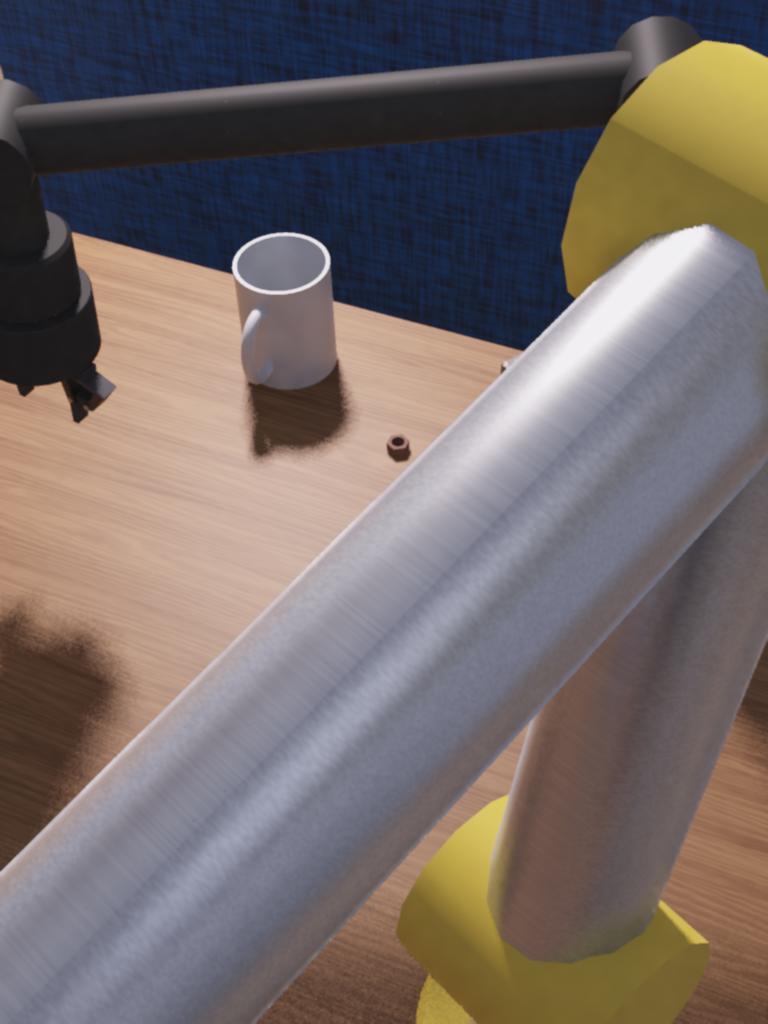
Question: what depth is the mug near [285, 320] at
A rough figure will do.
Answer: Roughly 122 cm.

Question: Is the surface at [272, 542] more remote from the camera than the surface at [468, 17]? Yes or no?
Answer: No

Question: What depth would a depth sensor at the camera report for the nut near [398, 441]? A rough figure will do.
Answer: Roughly 122 cm.

Question: How far does the camera sit from the surface at [314, 953]? A rough figure will do.
Answer: Maybe 45 cm.

